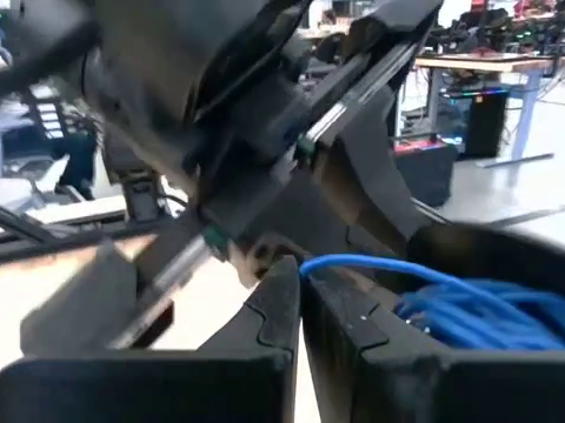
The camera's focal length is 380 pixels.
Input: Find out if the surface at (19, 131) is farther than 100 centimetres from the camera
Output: Yep.
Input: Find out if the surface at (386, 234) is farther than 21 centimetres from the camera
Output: Nope.
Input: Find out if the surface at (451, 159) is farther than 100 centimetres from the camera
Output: Yep.
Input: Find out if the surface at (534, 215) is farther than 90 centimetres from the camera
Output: Yep.
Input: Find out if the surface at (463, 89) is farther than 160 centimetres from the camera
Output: Yep.
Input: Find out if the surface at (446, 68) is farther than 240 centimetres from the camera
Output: Yep.
